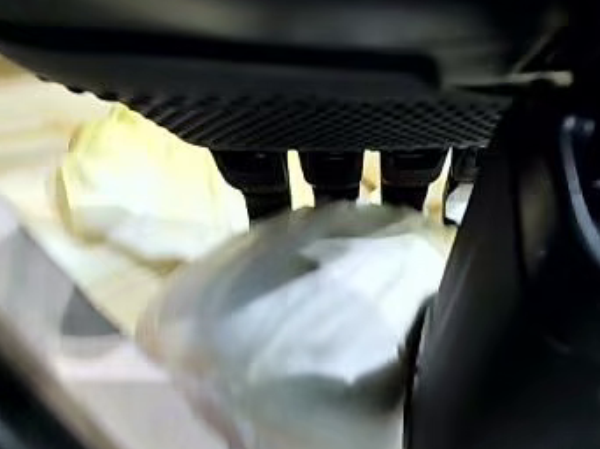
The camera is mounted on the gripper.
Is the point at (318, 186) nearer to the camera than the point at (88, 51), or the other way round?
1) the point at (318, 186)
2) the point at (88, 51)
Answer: 2)
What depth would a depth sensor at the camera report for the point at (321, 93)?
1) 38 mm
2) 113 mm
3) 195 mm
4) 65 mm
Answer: 4)
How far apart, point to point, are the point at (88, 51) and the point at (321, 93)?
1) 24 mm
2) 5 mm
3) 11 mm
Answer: 1)
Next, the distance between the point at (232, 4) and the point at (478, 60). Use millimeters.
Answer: 23 mm
